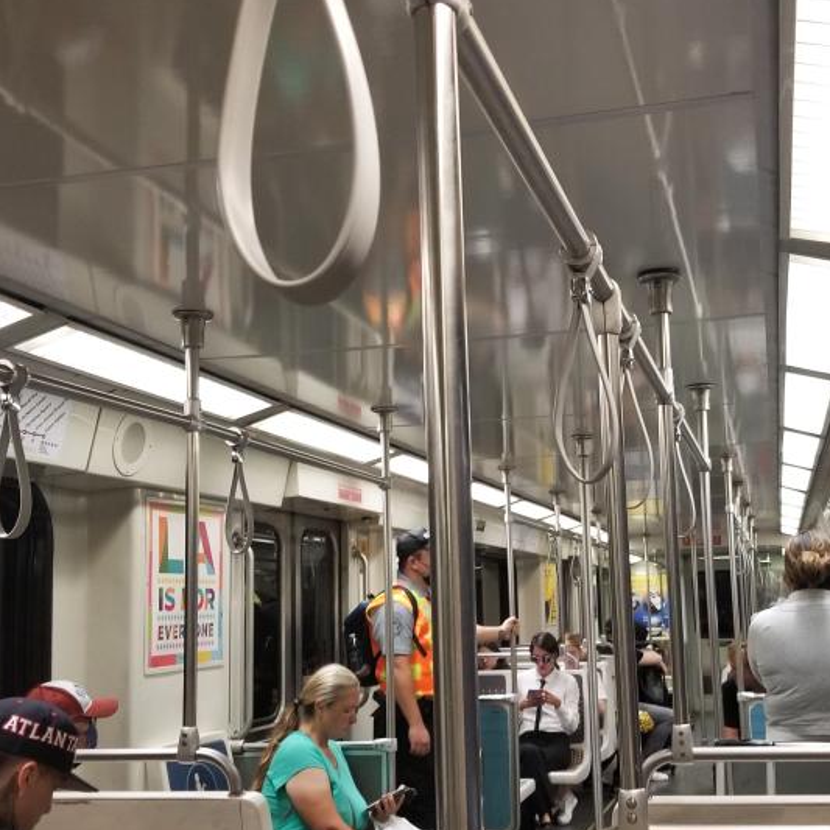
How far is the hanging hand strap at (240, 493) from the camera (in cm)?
324.8
